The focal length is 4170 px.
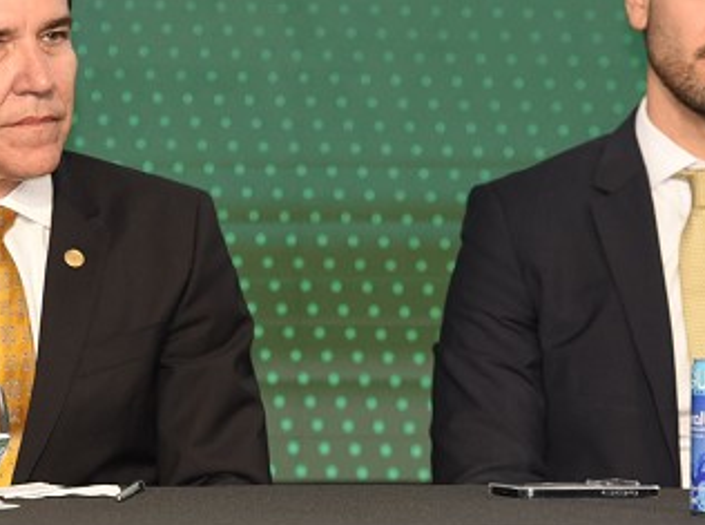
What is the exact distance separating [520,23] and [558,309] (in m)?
1.68

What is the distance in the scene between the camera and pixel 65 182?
6.99 metres

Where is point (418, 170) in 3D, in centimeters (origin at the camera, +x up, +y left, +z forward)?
(20, -14, 908)

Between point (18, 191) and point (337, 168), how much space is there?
2.17 meters

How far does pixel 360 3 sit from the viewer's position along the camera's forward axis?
9063 millimetres

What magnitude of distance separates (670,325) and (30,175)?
1.24 meters

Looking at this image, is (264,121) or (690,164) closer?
(690,164)

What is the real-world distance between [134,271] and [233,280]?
0.31 metres

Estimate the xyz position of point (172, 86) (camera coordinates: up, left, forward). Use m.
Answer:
(0.38, 0.39, 9.03)

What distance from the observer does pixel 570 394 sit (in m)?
7.40

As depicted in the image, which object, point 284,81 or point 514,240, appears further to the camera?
point 284,81

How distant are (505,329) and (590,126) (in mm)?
1651

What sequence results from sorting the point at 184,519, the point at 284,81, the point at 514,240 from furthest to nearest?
the point at 284,81 > the point at 514,240 > the point at 184,519

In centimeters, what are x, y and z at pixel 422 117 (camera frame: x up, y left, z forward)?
(32, -15, 906)

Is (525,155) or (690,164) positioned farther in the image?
(525,155)

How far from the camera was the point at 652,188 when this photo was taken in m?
7.68

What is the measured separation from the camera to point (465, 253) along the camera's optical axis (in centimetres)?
782

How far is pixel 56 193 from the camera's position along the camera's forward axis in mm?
6956

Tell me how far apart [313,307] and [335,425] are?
26cm

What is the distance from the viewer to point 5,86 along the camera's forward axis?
22.6 feet

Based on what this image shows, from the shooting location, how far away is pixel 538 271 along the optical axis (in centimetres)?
757

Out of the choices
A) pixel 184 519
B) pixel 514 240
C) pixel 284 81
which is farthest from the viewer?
pixel 284 81

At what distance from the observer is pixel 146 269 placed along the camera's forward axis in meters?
6.81
